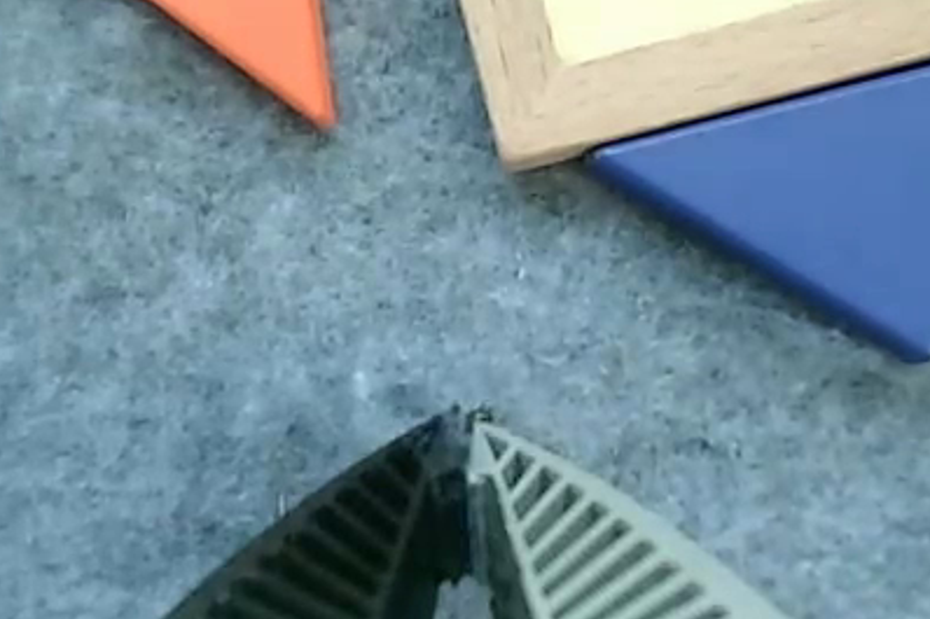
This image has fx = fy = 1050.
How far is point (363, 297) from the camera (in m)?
0.133
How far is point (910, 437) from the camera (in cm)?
13.1
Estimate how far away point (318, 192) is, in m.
0.134
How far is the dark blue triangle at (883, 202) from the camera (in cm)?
12.2
